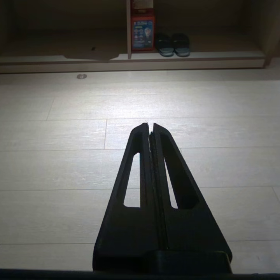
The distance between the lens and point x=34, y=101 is 128.2 cm.
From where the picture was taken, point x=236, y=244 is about 76.6 cm away.
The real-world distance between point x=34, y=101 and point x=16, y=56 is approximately 42.2 cm.
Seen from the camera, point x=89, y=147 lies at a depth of 105.1 cm.
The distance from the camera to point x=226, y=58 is 148.2 cm.
